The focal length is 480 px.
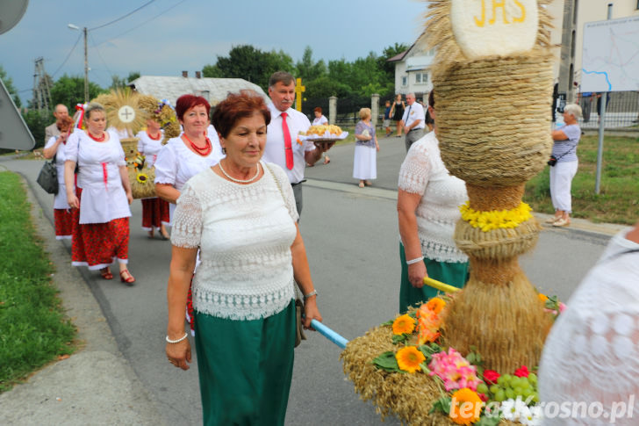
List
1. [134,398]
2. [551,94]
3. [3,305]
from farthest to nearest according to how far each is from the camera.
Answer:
[3,305] > [134,398] > [551,94]

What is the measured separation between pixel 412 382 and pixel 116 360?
10.3ft

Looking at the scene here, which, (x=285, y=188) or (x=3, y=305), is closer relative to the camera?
(x=285, y=188)

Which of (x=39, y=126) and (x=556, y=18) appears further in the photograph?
(x=39, y=126)

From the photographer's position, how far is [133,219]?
9562 mm

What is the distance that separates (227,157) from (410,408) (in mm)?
1539

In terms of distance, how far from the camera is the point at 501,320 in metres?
1.73

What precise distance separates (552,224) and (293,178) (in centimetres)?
499

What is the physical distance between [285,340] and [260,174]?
0.92 meters

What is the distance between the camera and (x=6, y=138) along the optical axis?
2623mm

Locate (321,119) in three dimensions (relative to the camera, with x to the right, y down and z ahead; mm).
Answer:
(75, -3214, 16484)

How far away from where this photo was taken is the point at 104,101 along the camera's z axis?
7.64 metres

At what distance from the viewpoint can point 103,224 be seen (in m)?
5.89

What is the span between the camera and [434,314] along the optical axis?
2107mm

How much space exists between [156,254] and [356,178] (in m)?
7.15

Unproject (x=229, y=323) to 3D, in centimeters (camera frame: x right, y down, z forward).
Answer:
(-46, 56, 246)

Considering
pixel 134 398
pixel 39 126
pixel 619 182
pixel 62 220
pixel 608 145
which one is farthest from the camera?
pixel 39 126

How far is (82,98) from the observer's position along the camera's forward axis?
187 ft

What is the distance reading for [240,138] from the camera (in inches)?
96.4

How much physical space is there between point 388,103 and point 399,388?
85.1 ft

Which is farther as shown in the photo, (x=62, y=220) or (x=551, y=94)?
(x=62, y=220)

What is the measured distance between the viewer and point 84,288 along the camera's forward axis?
19.1 ft

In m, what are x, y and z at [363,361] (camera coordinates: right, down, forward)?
(0.18, 0.60, 1.95)
